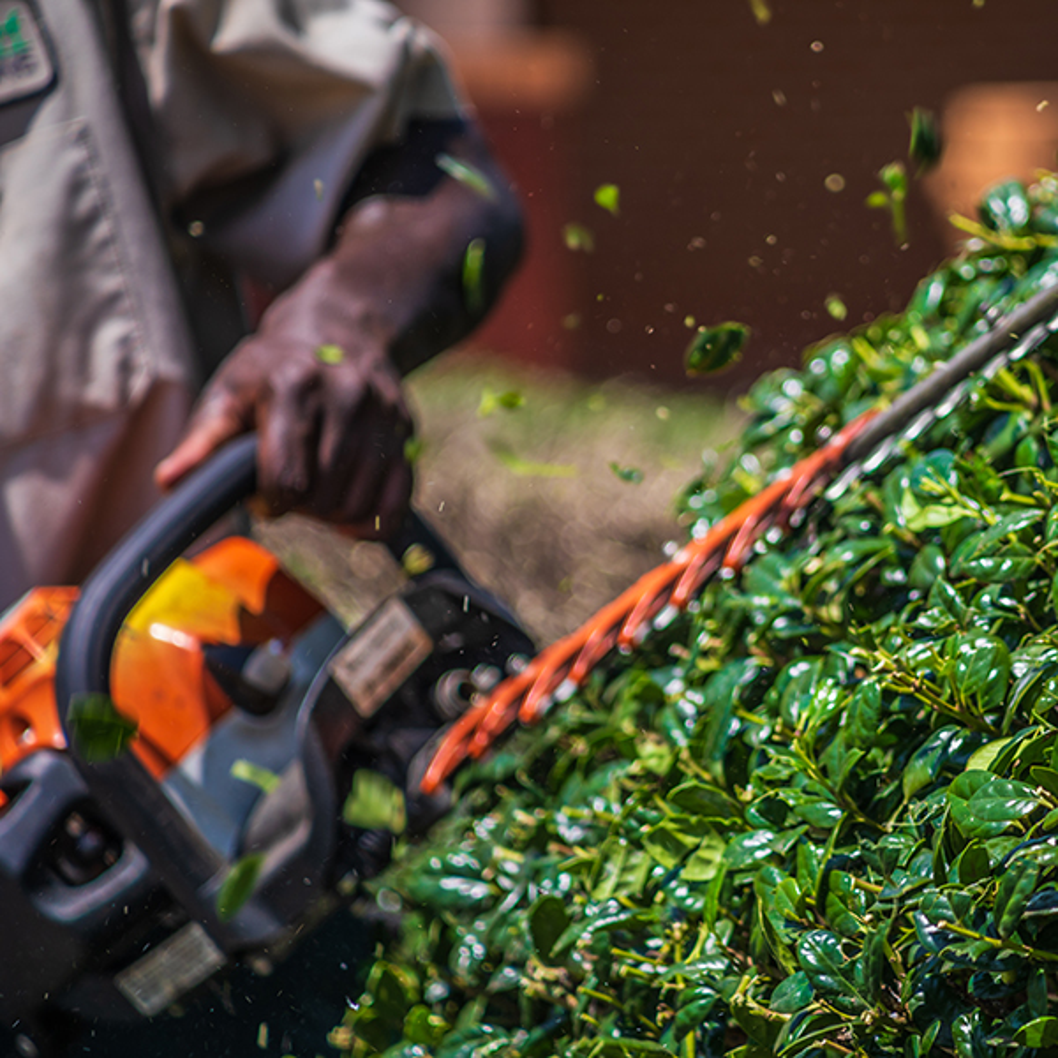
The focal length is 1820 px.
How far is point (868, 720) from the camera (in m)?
0.667
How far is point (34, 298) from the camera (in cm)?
105.4
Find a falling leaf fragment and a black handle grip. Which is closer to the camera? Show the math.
Falling leaf fragment: pixel (475, 277), depth ≈ 106.4 cm
Black handle grip: pixel (94, 676), depth ≈ 79.4 cm
Comparison: 79.4 < 106.4
Answer: black handle grip
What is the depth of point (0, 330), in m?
1.037
